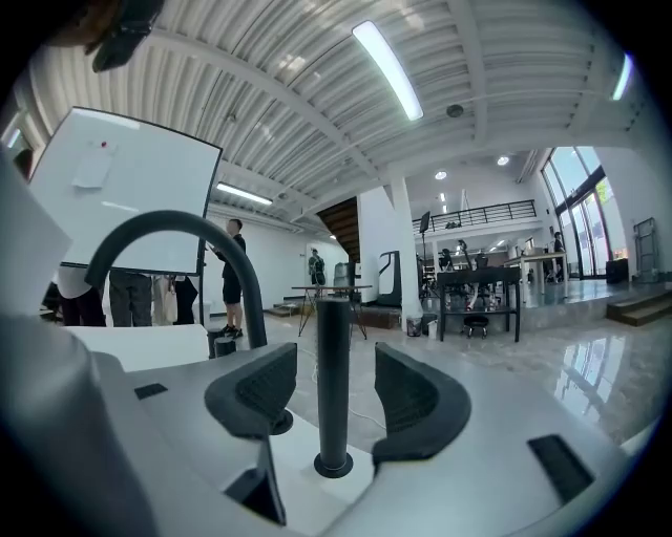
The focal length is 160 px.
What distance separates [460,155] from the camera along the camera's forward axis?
5.927ft

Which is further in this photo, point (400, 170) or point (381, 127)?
point (400, 170)

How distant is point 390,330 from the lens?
2.341 metres

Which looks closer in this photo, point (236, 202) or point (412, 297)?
point (412, 297)

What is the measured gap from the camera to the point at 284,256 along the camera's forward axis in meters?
4.825

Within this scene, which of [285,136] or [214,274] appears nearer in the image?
[285,136]

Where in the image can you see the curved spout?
(173, 222)

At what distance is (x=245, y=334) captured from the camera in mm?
2193

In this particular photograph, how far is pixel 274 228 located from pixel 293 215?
0.784m

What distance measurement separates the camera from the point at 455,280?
161.8 centimetres

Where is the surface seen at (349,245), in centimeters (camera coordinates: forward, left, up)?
(496.7, -54.7, 64.4)

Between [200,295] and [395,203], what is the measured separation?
9.514ft

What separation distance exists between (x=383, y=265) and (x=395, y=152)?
2118 millimetres

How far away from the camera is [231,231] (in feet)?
6.963

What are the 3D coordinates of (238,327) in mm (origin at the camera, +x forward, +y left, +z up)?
(2136, 1423, -946)

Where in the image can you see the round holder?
(333, 473)

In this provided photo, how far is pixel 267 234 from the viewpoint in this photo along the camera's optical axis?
452.7 centimetres

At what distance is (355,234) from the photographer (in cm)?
454.3

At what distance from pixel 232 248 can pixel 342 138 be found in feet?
8.541
